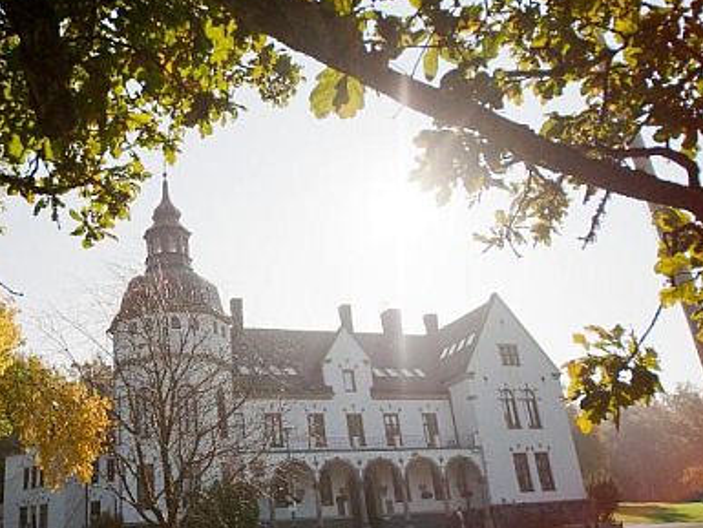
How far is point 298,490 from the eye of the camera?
40.7 m

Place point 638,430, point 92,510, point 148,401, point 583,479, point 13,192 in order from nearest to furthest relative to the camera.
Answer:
point 13,192 → point 148,401 → point 92,510 → point 583,479 → point 638,430

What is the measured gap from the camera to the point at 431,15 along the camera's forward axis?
3.52 metres

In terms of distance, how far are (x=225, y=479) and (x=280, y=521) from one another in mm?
21143

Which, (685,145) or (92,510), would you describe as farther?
(92,510)

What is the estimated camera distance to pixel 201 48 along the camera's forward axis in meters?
5.02

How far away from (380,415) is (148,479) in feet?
101

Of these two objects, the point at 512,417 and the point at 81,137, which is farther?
the point at 512,417

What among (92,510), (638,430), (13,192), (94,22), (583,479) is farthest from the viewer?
(638,430)

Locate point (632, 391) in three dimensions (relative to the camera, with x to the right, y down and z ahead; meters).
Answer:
(1.48, 0.69, 3.92)

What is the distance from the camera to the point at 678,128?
3.28 metres

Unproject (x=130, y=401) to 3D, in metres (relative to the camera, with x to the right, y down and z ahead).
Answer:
(-6.49, 4.01, 18.44)

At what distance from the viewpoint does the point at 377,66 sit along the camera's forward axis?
112 inches

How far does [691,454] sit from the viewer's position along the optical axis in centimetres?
7282

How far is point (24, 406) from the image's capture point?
579 inches

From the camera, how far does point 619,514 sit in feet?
178

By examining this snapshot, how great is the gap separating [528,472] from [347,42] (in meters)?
49.0

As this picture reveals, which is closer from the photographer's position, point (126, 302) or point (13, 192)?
point (13, 192)

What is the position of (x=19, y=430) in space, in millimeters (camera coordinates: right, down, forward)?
(-8306, 4167, 15288)

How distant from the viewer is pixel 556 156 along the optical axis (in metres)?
2.77

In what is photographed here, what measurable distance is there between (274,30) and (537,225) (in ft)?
8.28

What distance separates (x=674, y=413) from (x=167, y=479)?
79.7m

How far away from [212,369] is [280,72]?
52.2ft
